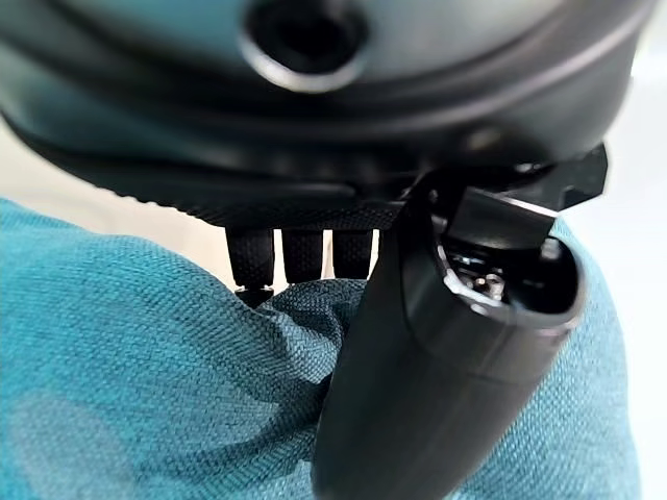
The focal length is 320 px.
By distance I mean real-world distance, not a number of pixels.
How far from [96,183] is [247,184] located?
0.030m

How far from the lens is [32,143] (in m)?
0.058

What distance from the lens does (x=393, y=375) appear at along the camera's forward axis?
3.02 inches

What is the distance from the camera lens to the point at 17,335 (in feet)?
0.306

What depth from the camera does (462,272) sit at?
0.071m

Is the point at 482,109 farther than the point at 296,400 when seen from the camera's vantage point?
No

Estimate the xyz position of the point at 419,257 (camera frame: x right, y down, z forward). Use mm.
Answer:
(15, -1, 67)

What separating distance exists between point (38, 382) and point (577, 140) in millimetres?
149

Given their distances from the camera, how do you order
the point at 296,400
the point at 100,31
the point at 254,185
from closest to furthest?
the point at 100,31
the point at 254,185
the point at 296,400

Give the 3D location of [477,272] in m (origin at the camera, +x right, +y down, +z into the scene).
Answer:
(0.029, 0.002, 0.071)

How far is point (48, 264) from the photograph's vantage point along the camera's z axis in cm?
9.7

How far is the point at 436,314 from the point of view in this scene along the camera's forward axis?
65mm

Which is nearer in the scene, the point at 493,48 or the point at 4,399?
the point at 493,48

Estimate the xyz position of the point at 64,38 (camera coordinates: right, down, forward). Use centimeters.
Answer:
(-4.0, -3.2, 4.4)

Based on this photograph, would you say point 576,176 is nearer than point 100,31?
No

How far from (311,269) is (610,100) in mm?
95

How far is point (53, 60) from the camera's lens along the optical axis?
0.046 meters

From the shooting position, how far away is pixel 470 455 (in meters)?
0.083

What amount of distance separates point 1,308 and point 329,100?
0.119m

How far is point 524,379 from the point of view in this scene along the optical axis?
7.0 cm

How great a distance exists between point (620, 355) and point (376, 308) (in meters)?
0.108

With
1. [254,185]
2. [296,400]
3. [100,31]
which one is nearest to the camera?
[100,31]
